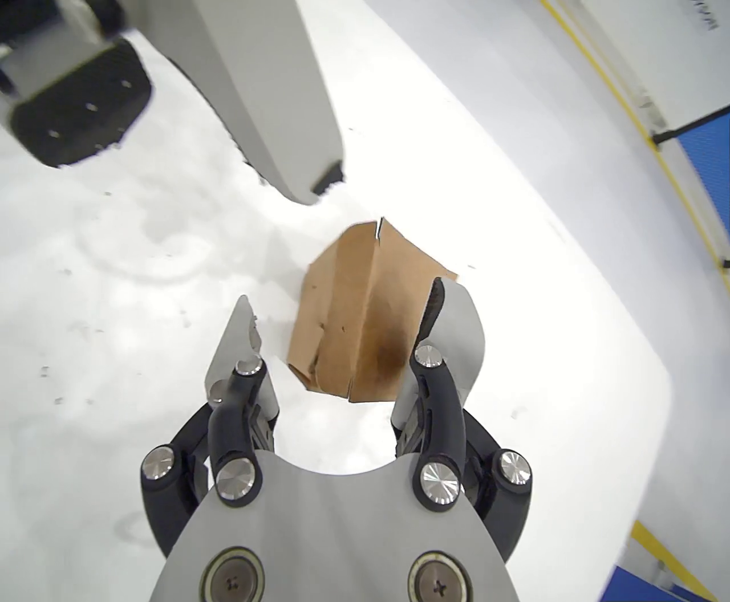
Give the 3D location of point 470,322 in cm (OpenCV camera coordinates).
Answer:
(4.2, 1.1, 9.4)

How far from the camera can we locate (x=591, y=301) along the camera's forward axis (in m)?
0.341

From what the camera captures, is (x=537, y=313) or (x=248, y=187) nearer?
(x=248, y=187)

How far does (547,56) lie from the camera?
155.3cm

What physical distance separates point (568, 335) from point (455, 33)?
1.724 m

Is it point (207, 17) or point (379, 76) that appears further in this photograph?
point (379, 76)

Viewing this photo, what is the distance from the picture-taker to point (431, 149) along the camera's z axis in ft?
0.935

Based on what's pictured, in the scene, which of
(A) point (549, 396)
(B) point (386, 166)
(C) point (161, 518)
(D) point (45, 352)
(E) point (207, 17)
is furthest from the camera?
(A) point (549, 396)

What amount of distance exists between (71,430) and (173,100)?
0.822ft

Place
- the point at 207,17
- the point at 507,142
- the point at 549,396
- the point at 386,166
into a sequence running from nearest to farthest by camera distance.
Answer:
the point at 207,17 → the point at 386,166 → the point at 549,396 → the point at 507,142

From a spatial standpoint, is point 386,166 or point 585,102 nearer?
point 386,166

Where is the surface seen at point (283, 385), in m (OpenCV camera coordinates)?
(-0.052, 0.072, 0.213)

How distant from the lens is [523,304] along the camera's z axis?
0.301m

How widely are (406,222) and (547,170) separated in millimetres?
1643

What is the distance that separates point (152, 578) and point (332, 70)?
1.437 feet

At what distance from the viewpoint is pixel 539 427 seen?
0.288 meters

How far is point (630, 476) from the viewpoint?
13.05 inches

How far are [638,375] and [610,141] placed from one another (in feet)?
7.269

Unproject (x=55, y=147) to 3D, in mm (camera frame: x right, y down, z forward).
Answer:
(-117, -58, 101)

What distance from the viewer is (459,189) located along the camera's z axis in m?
0.291

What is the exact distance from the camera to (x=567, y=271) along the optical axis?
33.1 centimetres

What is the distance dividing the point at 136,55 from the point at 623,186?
8.366 ft

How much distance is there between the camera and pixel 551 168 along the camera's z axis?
142.0 cm
